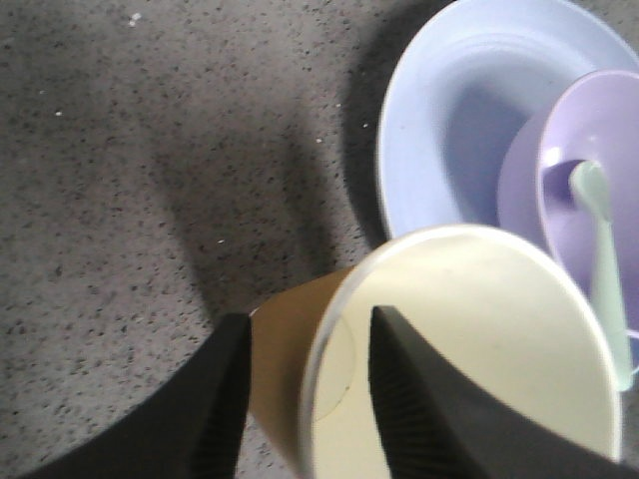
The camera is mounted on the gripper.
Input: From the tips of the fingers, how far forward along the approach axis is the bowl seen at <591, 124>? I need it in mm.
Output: 186 millimetres.
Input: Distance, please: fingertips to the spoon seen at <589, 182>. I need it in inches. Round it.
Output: 9 inches.
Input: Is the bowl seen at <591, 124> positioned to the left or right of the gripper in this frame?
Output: Right.
